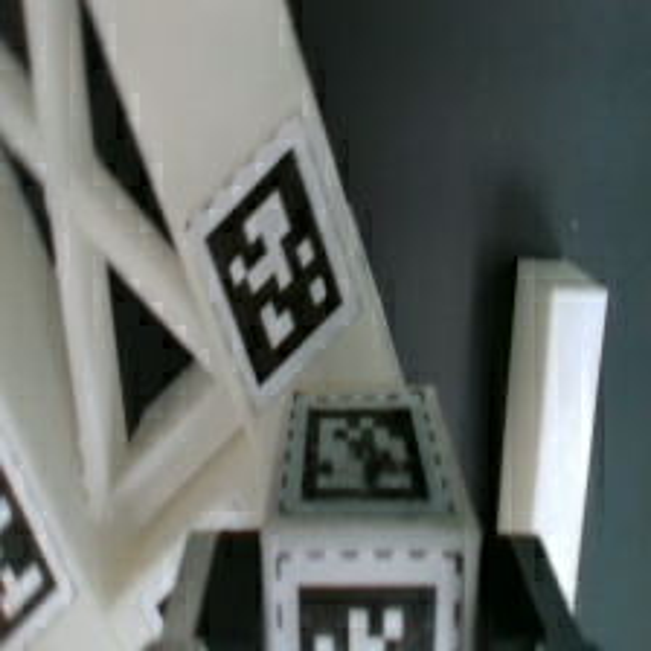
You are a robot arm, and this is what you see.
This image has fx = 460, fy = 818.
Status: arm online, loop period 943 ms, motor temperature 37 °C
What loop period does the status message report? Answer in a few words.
943 ms
Please report the distance between the lens and the point at <21, 489>. Answer in a sentence.
The camera sees the point at <21, 489> at a depth of 9.4 cm.
What's the camera's distance to the point at <480, 501>? Answer in a sentence.
From the lens, the point at <480, 501> is about 21.1 cm away.
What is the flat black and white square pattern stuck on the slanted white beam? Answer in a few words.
a fiducial marker tag
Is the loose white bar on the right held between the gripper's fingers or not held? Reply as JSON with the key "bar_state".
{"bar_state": "not held"}
Is the camera closer to the large tag at <277, 257> than to the point at <478, 152>?
yes
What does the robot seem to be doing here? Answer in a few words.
handling parts marked with tags
Could you tell me how far apart the large tag at <277, 257> and the point at <480, 501> really are? Answer in a sentence.
The 3D distance between the large tag at <277, 257> and the point at <480, 501> comes to 15.6 cm.
